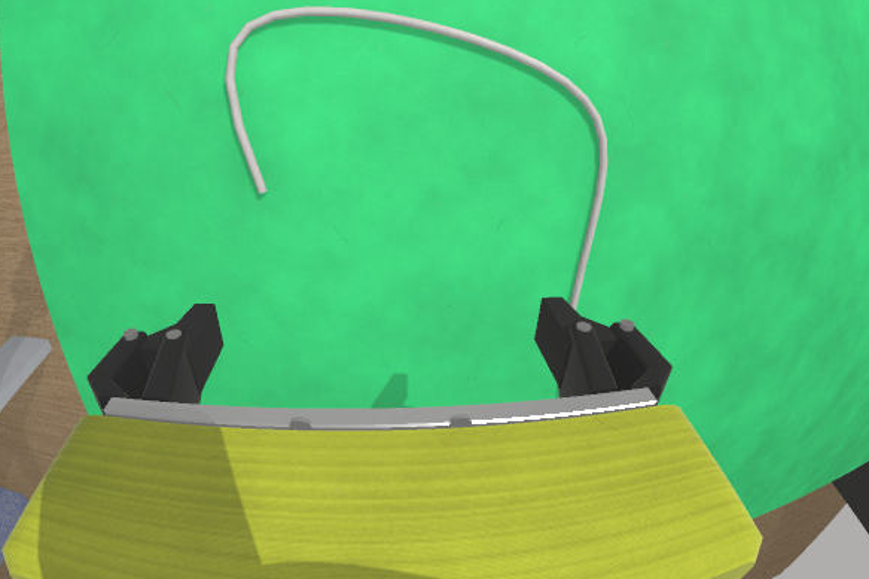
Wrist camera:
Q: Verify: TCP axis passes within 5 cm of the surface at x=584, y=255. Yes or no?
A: no
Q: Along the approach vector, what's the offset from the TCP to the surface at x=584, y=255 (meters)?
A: 0.070 m
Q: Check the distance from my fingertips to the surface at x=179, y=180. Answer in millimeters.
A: 120 mm
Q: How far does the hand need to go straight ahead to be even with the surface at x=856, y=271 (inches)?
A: 3.1 in
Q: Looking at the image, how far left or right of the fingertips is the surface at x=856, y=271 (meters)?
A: 0.401 m to the right
